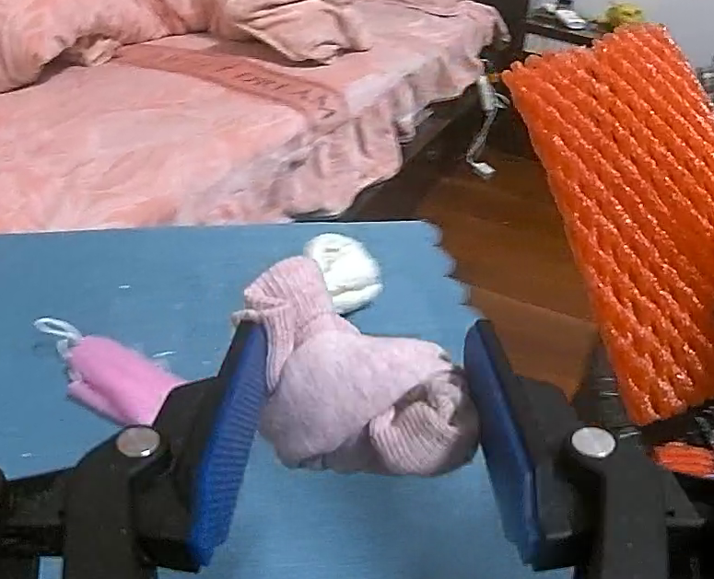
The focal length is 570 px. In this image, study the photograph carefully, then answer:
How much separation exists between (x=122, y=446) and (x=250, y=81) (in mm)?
933

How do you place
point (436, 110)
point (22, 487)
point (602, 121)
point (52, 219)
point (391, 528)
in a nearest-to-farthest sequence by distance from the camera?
point (22, 487) → point (602, 121) → point (391, 528) → point (52, 219) → point (436, 110)

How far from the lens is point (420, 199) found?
59.43 inches

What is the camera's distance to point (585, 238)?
164 mm

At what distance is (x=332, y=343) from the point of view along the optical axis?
0.412ft

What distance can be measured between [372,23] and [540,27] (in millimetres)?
605

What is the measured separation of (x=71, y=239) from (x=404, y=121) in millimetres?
919

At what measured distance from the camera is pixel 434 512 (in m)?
0.28

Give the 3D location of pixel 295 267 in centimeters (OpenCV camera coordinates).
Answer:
(-1.5, -0.5, 14.1)

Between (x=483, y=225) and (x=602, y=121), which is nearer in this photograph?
(x=602, y=121)

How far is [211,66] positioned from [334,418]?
98.9cm

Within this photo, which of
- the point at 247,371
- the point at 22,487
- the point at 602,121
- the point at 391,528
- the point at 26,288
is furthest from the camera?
the point at 26,288

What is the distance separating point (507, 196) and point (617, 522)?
163.6 centimetres

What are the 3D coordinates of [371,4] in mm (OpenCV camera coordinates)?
(43, -864, 1569)

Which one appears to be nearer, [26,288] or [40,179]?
[26,288]

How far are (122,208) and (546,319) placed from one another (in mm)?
927

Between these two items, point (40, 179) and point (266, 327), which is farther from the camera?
point (40, 179)

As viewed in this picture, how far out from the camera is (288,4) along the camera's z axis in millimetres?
968

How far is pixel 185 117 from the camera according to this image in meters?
0.78

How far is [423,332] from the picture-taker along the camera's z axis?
1.275 feet

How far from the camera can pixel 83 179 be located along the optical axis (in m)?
0.61

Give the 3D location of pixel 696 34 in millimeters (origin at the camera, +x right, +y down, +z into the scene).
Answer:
(1248, -884, 1639)

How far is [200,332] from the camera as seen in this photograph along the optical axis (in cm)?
36.4
